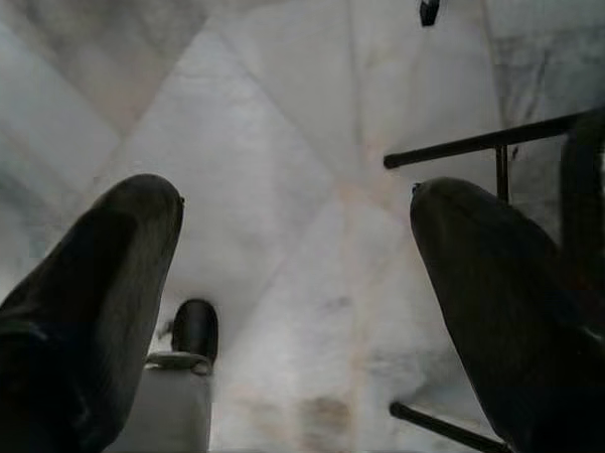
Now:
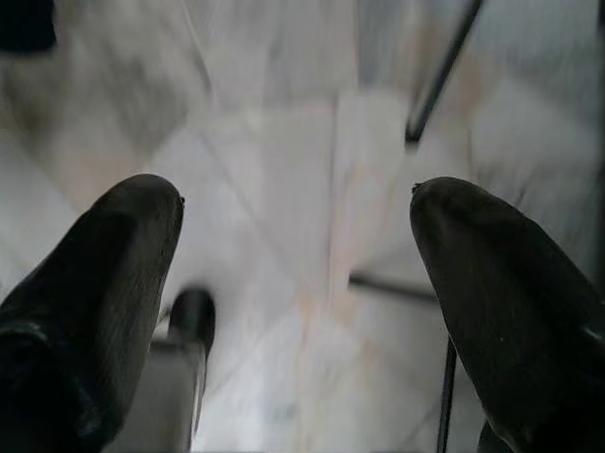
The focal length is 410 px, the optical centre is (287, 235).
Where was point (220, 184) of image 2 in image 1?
[246, 83]
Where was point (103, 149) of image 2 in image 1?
[128, 61]
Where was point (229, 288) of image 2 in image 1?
[266, 184]
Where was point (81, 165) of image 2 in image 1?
[108, 79]
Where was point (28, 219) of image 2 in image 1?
[63, 137]
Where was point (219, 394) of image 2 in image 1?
[269, 291]
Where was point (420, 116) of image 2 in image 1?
out of view
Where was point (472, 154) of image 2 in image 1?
[490, 26]
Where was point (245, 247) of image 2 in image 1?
[277, 141]
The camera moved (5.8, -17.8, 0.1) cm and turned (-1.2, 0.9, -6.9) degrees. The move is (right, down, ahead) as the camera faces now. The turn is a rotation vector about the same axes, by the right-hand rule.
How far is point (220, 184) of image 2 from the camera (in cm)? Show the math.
Same point in image 1: (246, 83)
Lens distortion: small
With the camera's turn undone = (246, 83) rotated by (1.2, -0.9, 6.9) degrees = (258, 69)
Parallax in y = 69 - 184 = -115 px
Pixels from centre = 69 - 235 = -166 px
Depth = (focal length · move down - pixels from centre · move ahead) / parallax = (410 · (-17.8) - (-166) · 0.1) / (-115) = (-7298 - (-16.6)) / (-115) = -7281.4 / (-115) = 63.3 cm
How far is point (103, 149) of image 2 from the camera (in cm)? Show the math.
Same point in image 1: (128, 61)
Lens distortion: small
With the camera's turn undone = (128, 61) rotated by (1.2, -0.9, 6.9) degrees = (142, 31)
Parallax in y = 31 - 149 = -118 px
Pixels from centre = 31 - 235 = -204 px
Depth = (focal length · move down - pixels from centre · move ahead) / parallax = (410 · (-17.8) - (-204) · 0.1) / (-118) = (-7298 - (-20.4)) / (-118) = -7277.6 / (-118) = 61.7 cm
